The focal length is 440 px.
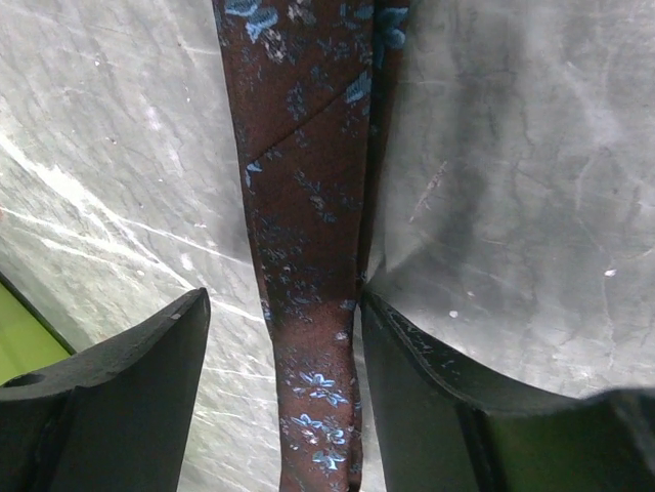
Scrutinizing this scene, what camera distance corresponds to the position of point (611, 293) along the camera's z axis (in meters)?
0.12

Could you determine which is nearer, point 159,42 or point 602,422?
point 602,422

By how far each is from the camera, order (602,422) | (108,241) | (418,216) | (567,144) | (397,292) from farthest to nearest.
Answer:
(108,241) > (397,292) > (418,216) > (567,144) > (602,422)

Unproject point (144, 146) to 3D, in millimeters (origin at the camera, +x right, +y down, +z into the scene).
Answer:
(-57, -31, 135)

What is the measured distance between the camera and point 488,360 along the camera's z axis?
0.15m

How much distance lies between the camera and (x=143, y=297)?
7.75 inches

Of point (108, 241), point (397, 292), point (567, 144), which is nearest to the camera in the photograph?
point (567, 144)

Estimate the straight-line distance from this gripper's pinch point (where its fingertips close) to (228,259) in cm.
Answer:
2.8

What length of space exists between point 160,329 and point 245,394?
14.1 centimetres

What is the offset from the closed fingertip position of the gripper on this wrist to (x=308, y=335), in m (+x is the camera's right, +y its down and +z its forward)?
(0.008, 0.011, -0.003)

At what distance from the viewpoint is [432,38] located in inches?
3.63

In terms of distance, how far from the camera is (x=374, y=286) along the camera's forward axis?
146mm

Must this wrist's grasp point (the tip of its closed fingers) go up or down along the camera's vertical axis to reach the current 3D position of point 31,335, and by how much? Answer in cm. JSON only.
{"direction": "down", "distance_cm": 3.1}

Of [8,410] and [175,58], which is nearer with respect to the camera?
[8,410]

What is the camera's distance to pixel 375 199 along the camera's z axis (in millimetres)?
123

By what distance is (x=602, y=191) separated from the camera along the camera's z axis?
103mm

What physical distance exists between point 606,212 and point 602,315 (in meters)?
0.04

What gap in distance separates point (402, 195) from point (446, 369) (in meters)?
0.05

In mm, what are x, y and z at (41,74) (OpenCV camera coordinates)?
(-87, -52, 128)

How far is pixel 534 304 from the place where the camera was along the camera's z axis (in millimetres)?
131

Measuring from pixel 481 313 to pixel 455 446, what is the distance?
85 millimetres

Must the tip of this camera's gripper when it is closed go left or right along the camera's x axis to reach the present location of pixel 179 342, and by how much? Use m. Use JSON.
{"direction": "left", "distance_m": 0.023}

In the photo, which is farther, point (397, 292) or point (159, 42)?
point (397, 292)

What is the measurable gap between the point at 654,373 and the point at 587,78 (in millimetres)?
96

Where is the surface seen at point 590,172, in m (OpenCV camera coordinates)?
(0.059, -0.016, 0.101)

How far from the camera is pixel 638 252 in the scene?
0.11 m

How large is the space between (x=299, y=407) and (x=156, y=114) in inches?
4.46
